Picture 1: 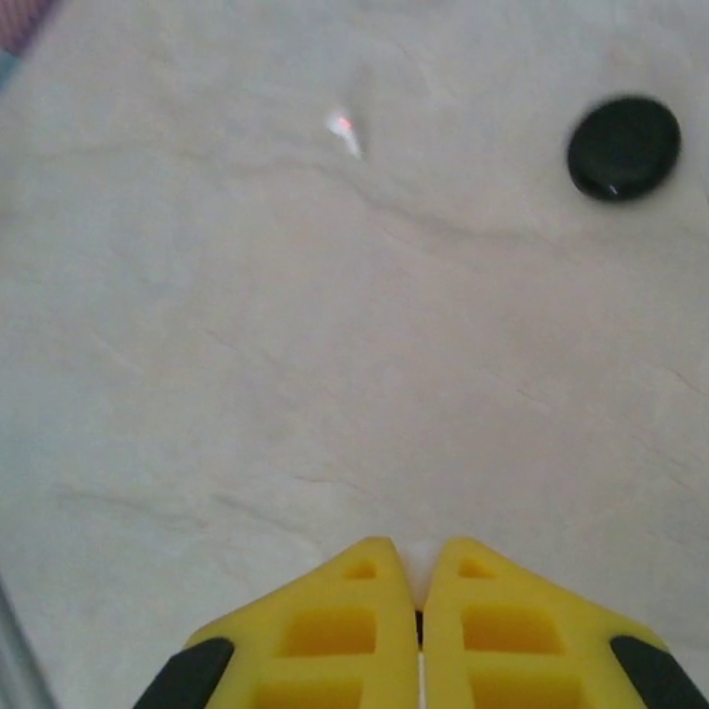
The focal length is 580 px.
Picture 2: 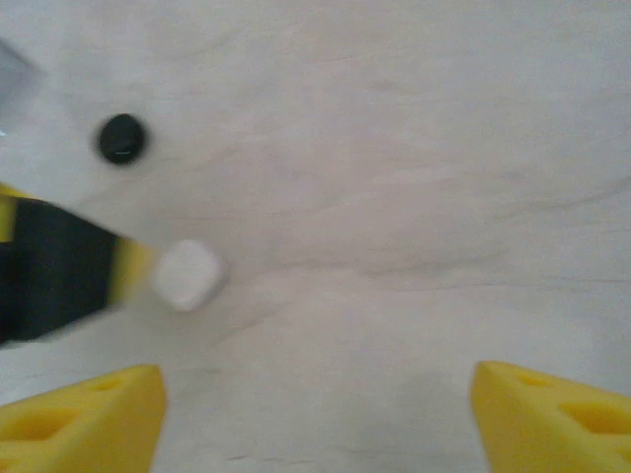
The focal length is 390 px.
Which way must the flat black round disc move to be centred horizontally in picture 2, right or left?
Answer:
right
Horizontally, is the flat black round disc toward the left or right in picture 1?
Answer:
right
